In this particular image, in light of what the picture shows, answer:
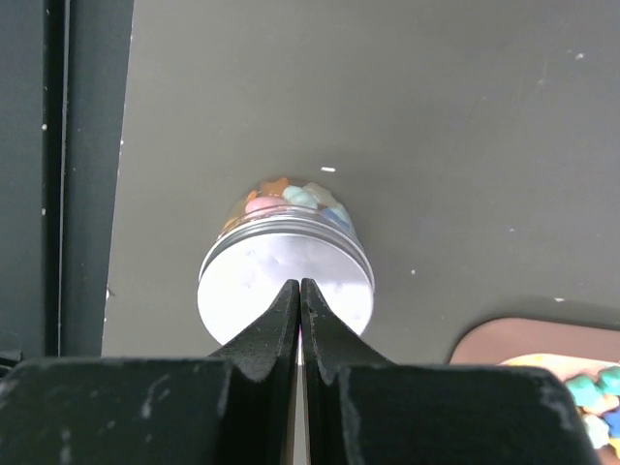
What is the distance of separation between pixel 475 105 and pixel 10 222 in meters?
0.284

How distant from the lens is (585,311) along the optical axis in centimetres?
26.5

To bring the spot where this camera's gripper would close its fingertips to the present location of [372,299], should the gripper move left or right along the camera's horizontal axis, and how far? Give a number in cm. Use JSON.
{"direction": "right", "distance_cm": 3.3}

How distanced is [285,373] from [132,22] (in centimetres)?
19.9

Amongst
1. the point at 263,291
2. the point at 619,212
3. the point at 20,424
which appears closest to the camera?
the point at 20,424

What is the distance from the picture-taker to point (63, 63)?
204 millimetres

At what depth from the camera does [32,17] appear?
0.187 meters

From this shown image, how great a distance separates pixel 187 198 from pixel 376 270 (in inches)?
5.04

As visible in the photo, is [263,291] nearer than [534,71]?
Yes

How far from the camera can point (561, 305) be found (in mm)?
263

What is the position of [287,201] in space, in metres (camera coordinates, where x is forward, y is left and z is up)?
(0.199, 0.012, 0.018)

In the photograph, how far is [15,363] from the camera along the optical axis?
0.279 m

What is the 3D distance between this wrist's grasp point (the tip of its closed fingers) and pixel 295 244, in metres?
0.022

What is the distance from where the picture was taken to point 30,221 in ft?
0.764

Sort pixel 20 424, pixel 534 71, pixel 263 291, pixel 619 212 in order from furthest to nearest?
pixel 619 212
pixel 534 71
pixel 263 291
pixel 20 424

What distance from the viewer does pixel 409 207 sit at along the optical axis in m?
0.231

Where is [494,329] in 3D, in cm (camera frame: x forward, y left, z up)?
(25.2, -12.4, -6.3)

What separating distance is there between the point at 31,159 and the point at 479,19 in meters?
0.255

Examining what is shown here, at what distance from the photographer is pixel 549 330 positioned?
0.247m

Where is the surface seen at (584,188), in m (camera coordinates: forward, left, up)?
(0.226, -0.166, 0.029)

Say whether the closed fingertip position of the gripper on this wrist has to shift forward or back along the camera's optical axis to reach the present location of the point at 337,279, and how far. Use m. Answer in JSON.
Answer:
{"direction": "forward", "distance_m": 0.022}

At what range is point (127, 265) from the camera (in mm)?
248

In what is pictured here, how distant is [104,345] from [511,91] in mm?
313

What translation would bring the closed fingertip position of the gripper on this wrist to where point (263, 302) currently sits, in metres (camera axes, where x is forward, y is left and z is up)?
(0.027, 0.017, -0.011)

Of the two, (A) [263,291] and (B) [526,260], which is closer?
(A) [263,291]

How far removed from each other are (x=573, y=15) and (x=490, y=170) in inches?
3.28

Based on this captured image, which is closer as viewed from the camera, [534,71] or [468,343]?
[534,71]
